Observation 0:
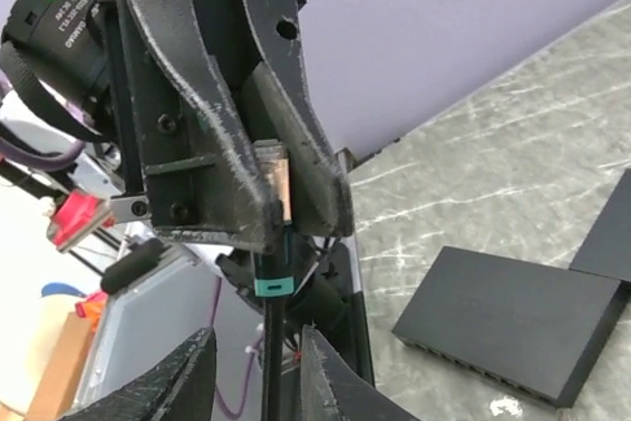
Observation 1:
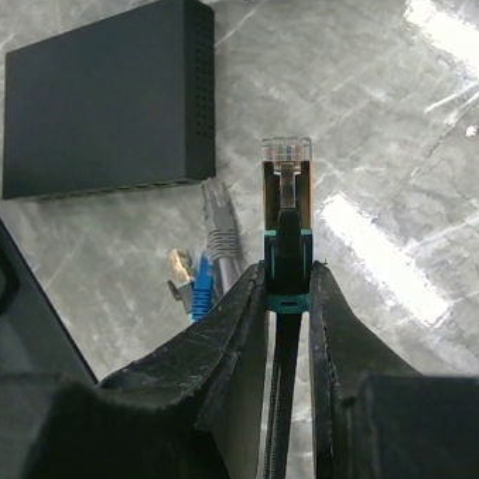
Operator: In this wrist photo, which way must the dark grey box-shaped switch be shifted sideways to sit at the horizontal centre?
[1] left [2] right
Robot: 2
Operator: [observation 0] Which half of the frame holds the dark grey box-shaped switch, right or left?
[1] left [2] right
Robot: 2
